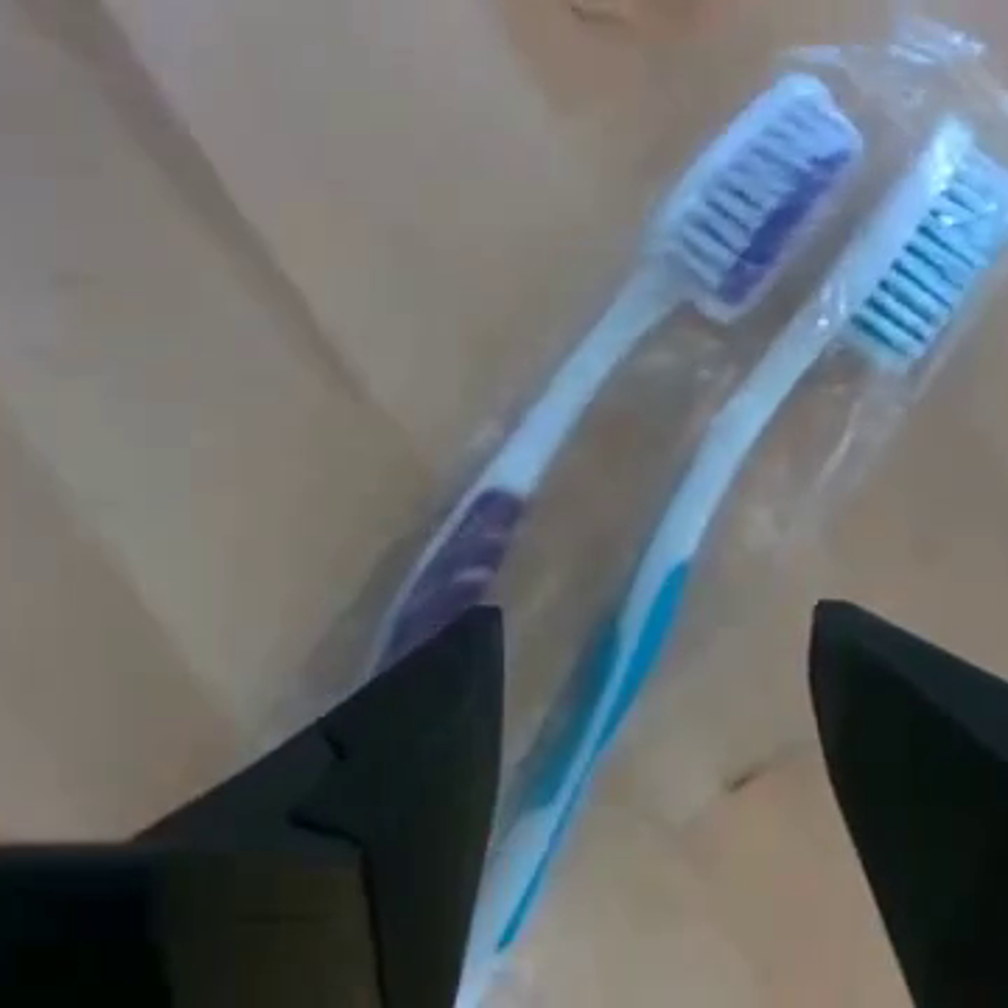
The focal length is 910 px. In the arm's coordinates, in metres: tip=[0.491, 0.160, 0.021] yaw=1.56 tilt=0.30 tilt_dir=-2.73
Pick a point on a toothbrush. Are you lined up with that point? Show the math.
Toothbrush: pixel (740, 208)
Going straight down, the gripper lands at: (680, 623)
Error right in the picture ≈ 0.007 m
Error up in the picture ≈ 0.055 m
Picture right, in the arm's axes = (cos(yaw), sin(yaw)) = (cos(1.56), sin(1.56)) = (0.011, 1.000)
Picture up, in the arm's axes = (-sin(yaw), cos(yaw)) = (-1.000, 0.011)
Move = error right * picture right + error up * picture up = 0.007 * (0.011, 1.000) + 0.055 * (-1.000, 0.011) = (-0.055, 0.008) m
Target = tip + move = (0.491, 0.160) + (-0.055, 0.008) = (0.436, 0.168) m
Length of the move = sqrt((-0.055)^2 + 0.008^2) = 0.056 m
Lined up (within 0.02 m)? 0.056 >= 0.02, so no
